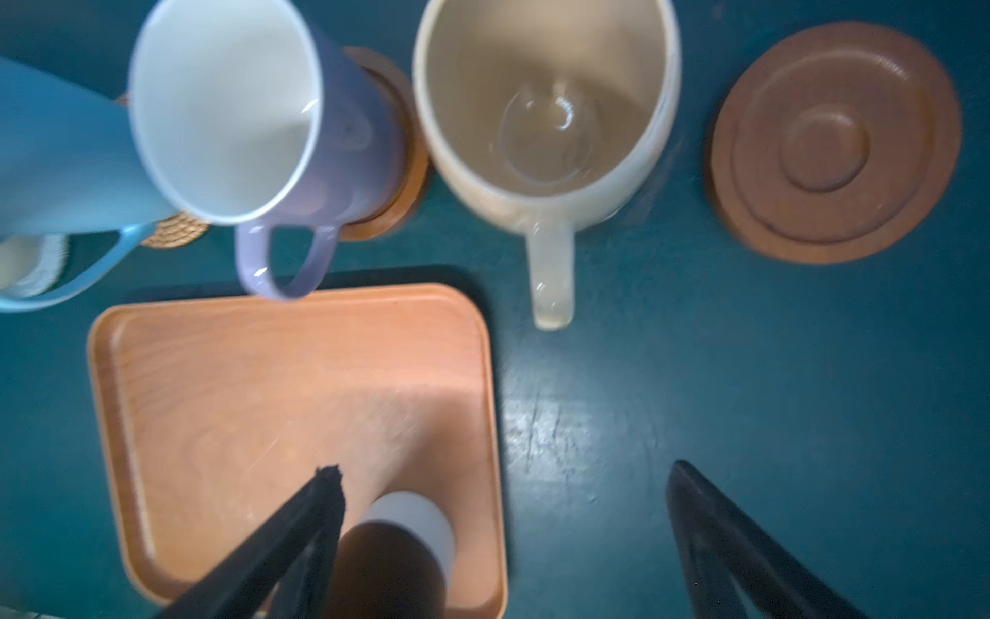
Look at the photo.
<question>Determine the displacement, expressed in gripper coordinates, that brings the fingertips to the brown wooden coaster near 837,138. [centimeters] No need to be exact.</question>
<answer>Right: 17 cm, up: 7 cm, forward: 13 cm.</answer>
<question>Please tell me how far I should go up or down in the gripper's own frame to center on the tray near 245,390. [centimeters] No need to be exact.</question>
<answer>Down: 9 cm.</answer>
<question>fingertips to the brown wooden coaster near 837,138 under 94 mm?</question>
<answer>No.</answer>
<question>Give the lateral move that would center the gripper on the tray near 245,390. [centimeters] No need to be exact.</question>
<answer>Left: 18 cm.</answer>
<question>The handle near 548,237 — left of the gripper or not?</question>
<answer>No.</answer>
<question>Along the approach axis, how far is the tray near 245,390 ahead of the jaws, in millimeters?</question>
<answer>135 mm.</answer>
